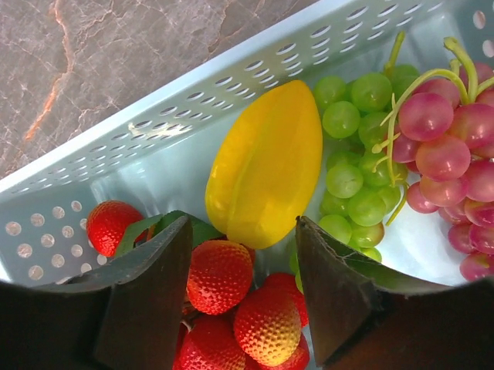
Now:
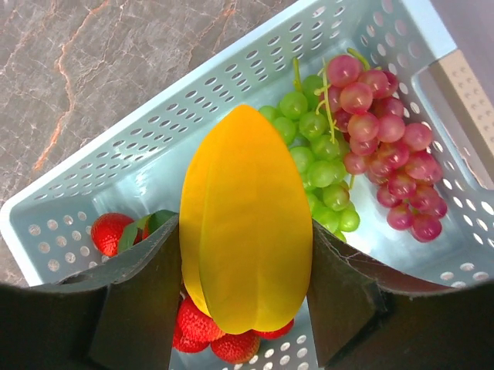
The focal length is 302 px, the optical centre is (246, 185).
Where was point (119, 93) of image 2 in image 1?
[128, 57]
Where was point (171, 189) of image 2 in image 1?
[183, 184]
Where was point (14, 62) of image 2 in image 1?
out of view
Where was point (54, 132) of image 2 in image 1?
[48, 98]
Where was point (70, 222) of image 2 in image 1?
[61, 214]
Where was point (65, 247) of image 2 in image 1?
[53, 248]
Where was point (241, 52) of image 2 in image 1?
[308, 27]
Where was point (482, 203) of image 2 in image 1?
out of view
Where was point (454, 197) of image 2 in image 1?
out of view
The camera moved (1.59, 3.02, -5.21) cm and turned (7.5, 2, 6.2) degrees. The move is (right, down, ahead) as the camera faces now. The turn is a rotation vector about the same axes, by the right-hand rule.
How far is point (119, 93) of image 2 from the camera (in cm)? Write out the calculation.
Same point in image 1: (128, 57)
Lens distortion: small
With the camera's turn undone = (128, 57) rotated by (-7.5, -2, -6.2) degrees = (110, 113)
Parallax in y = 113 - 93 = 20 px
Pixels from centre = 113 - 185 = -72 px
Depth = (focal length * move down - pixels from centre * move ahead) / parallax = (302 * 3.02 - (-72) * (-5.21)) / 20 = (912.04 - 375.12) / 20 = 536.92 / 20 = 26.8 cm
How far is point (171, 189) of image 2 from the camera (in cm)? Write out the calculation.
Same point in image 1: (183, 184)
Lens distortion: small
With the camera's turn undone = (183, 184) rotated by (-7.5, -2, -6.2) degrees = (174, 231)
Parallax in y = 231 - 189 = 42 px
Pixels from centre = 231 - 185 = 46 px
Depth = (focal length * move down - pixels from centre * move ahead) / parallax = (302 * 3.02 - 46 * (-5.21)) / 42 = (912.04 - (-239.66)) / 42 = 1151.7 / 42 = 27.4 cm
